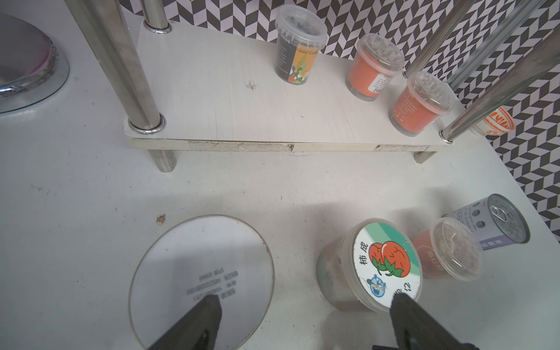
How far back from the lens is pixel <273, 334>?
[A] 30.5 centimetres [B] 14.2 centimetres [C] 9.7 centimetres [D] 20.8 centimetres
D
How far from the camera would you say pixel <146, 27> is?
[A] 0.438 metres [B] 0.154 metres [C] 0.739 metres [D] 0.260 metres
D
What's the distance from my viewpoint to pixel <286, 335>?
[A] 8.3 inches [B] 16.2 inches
A
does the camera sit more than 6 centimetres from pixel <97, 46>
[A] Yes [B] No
A
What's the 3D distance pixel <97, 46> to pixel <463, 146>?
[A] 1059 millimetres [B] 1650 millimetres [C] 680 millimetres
C
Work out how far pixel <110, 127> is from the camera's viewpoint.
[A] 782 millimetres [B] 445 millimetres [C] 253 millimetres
C
